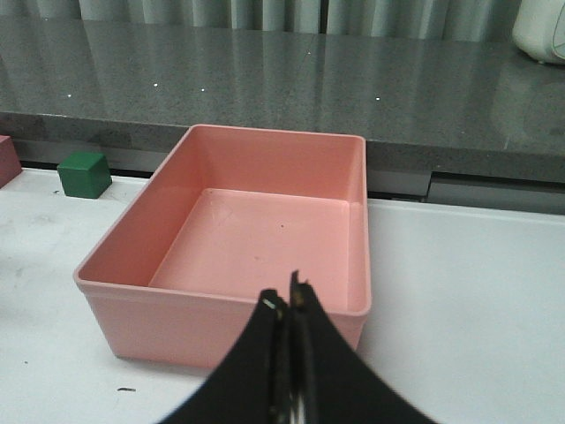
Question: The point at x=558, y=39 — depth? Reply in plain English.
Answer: It's roughly 84.7 cm from the lens.

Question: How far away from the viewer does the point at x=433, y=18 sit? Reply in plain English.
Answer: The camera is 106.8 cm from the point at x=433, y=18.

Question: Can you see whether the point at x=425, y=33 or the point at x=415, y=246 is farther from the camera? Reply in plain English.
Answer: The point at x=425, y=33 is further away.

